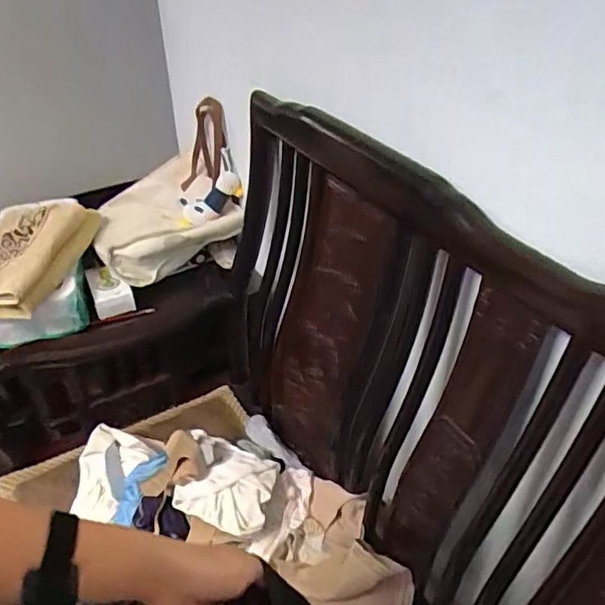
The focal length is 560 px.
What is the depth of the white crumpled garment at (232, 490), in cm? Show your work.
Edges: (175, 485), (265, 520)
Physical size: about 17.0 cm
Size in pixels = sqrt((265 - 175)^2 + (520 - 485)^2) = 97 px
Distance = focal length * physical size / size in pixels = 560 * 17.0 / 97 = 98.1 cm
